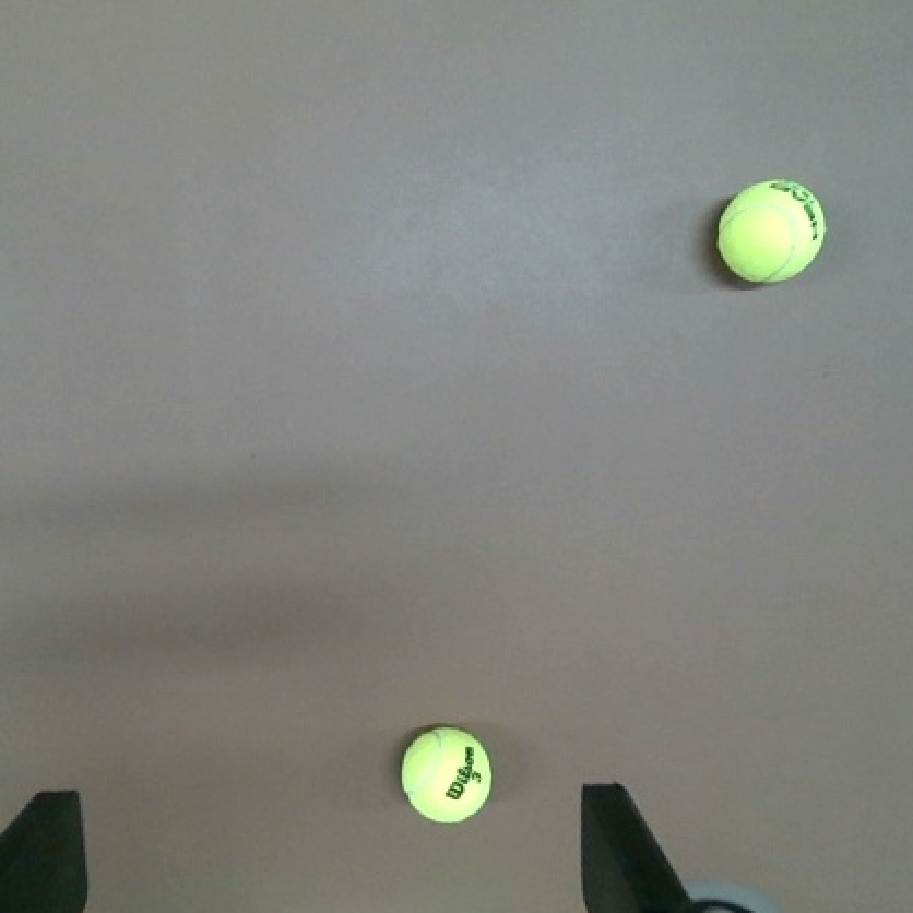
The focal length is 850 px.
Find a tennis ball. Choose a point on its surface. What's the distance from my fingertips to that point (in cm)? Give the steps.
Where the fingertips would meet: at (333, 798), depth: about 16.4 cm
Tennis ball: at (769, 223), depth: about 54.8 cm
Ahead = object depth - fingertip depth = 54.8 - 16.4 = 38.4 cm
Right of the fingertips: about 25.9 cm
Down from the fingertips: about -23.4 cm
Total distance = sqrt(ahead^2 + right^2 + down^2) = sqrt(38.4^2 + 25.9^2 + (-23.4)^2) = 51.9 cm
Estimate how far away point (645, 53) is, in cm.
58.4
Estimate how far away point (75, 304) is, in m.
0.616
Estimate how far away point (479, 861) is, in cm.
69.6
